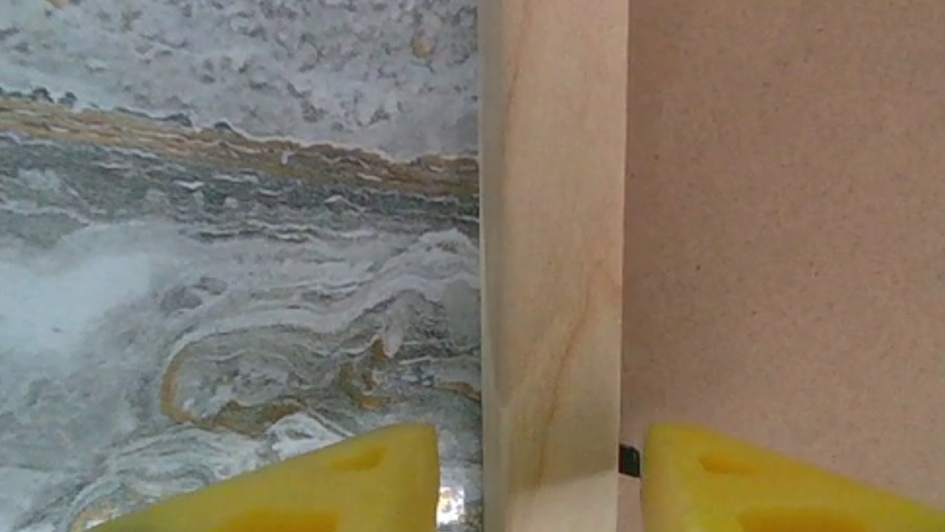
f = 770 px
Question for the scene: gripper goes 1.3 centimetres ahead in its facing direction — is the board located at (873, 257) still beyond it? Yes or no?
Yes.
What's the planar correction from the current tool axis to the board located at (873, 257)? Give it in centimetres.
Right by 4.9 centimetres, up by 1.2 centimetres.
